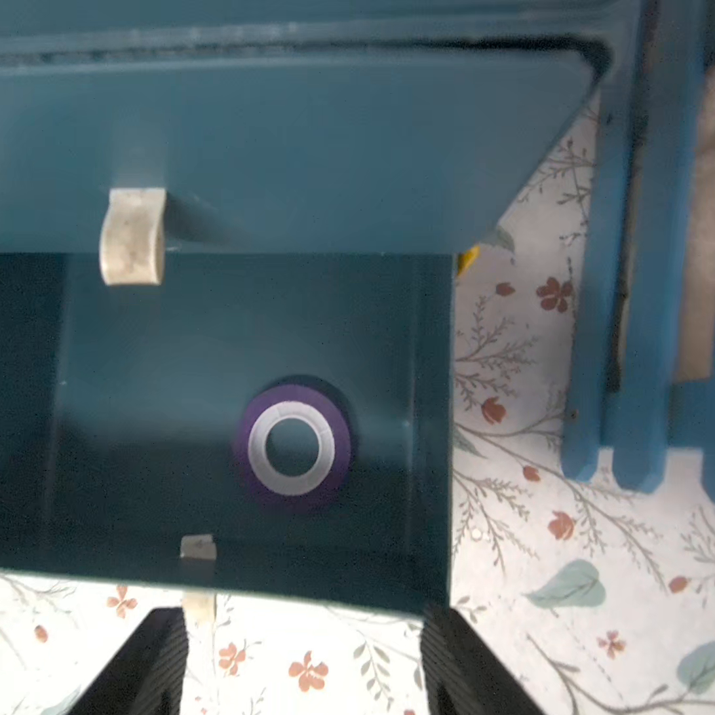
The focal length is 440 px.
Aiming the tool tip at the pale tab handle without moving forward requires 4 cm left and 7 cm up.
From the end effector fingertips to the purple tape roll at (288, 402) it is 12 cm.
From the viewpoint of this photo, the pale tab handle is 11 cm away.
